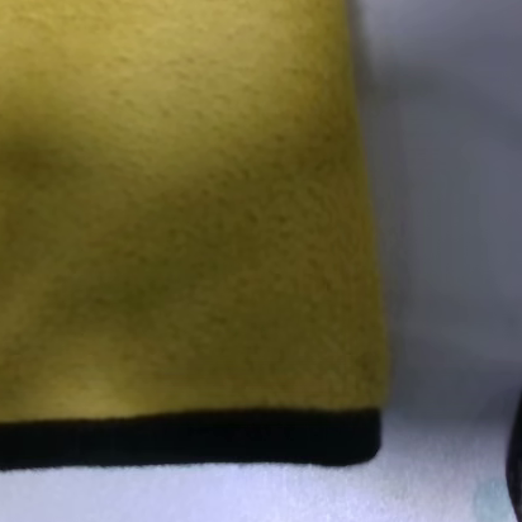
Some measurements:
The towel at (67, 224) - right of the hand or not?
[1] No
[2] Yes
[1] No
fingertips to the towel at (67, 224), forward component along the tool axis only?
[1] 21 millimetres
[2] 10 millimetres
[1] 21 millimetres
